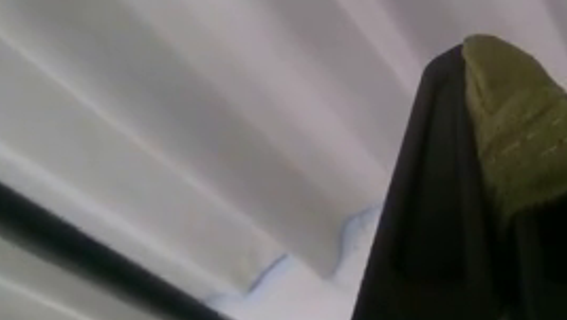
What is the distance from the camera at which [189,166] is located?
117.6cm

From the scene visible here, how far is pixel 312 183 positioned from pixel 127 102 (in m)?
0.45

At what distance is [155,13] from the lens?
3.329ft

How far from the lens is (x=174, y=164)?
1158 millimetres

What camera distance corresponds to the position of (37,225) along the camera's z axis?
1.246ft

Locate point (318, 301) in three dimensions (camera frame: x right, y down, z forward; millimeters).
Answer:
(80, 286, 1441)

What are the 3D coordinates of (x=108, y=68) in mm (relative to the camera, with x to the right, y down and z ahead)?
(-241, -133, 1032)

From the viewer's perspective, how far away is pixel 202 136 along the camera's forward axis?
118.1cm

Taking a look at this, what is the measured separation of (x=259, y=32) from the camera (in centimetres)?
106.3

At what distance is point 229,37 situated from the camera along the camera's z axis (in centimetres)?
107.1

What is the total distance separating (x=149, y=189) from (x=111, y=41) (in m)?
0.34

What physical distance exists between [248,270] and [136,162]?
0.43 metres

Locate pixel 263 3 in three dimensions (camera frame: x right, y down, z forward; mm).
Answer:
(-26, -233, 1021)

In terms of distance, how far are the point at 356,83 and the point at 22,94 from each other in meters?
0.51

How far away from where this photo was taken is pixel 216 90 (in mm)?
1157

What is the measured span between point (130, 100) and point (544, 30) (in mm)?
707

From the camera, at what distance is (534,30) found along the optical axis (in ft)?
3.80
